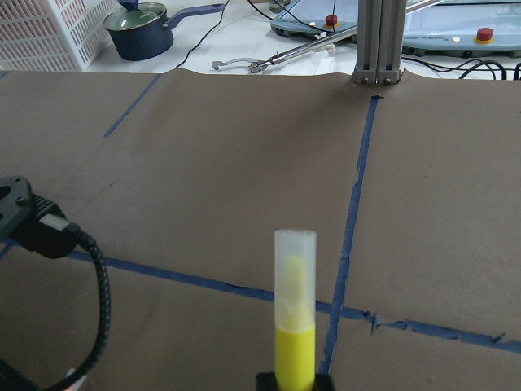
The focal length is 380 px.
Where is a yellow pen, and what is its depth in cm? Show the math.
Position in the image: (295, 246)
Edges: (274, 310), (314, 310)
Size in pixels = 314 - 274 = 40 px
Physical size ≈ 1.5 cm
Depth = focal length · physical size / size in pixels = 380 · 1.5 / 40 = 14.2 cm
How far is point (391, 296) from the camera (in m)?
0.343
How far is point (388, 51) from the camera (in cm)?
52.8
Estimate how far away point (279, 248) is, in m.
0.139
